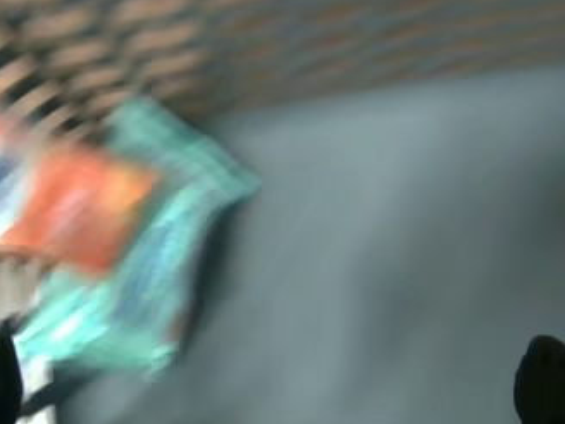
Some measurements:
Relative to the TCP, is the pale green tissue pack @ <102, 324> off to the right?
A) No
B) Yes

A

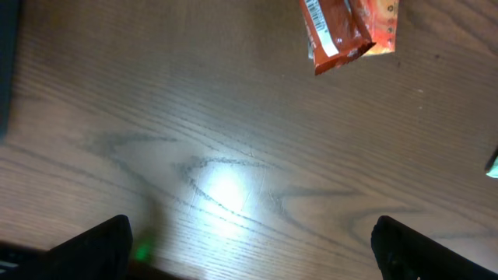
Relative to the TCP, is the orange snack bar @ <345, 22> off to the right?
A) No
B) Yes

B

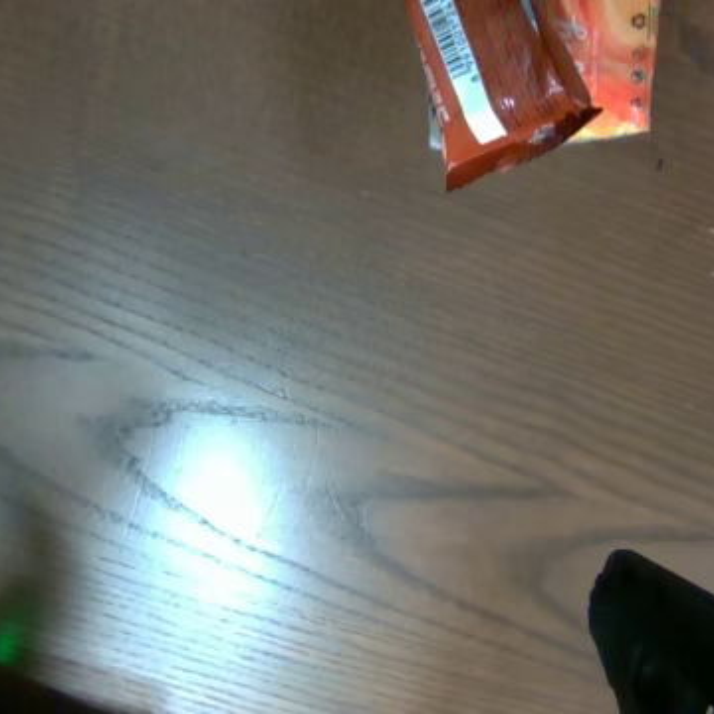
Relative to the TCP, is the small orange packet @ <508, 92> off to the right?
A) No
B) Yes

B

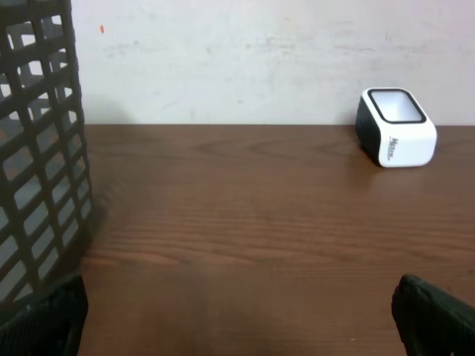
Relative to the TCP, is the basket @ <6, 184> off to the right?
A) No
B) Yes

A

